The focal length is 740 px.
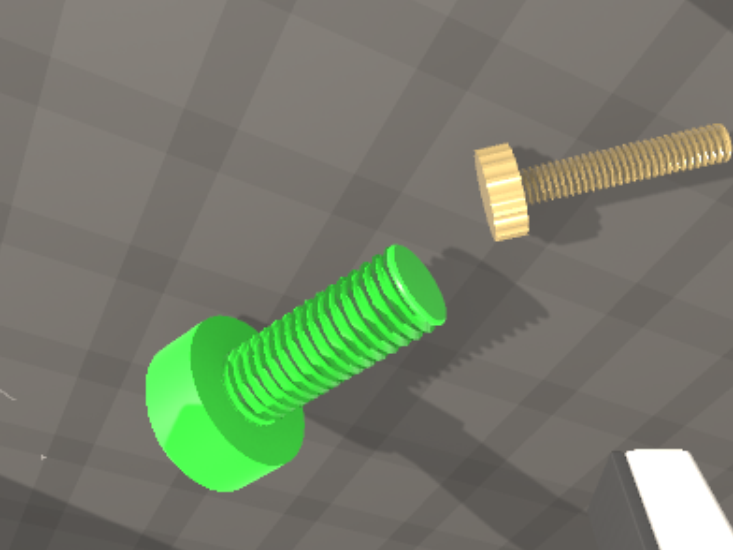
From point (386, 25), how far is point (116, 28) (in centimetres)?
5.0

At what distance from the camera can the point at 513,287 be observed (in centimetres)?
18.3

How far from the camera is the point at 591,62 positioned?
14.5cm

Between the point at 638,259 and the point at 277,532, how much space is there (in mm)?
147

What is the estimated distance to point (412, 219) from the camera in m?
0.17

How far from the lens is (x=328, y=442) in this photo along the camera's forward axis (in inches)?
8.64

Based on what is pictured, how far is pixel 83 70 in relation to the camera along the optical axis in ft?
0.45

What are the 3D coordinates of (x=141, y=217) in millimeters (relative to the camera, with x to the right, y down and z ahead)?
(-51, -13, 161)

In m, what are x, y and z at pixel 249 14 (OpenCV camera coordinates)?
(-0.022, -0.048, 0.133)

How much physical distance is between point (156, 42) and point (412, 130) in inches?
2.12

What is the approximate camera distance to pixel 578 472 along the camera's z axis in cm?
23.7

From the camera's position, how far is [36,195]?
6.12 inches

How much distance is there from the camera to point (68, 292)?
6.86 inches
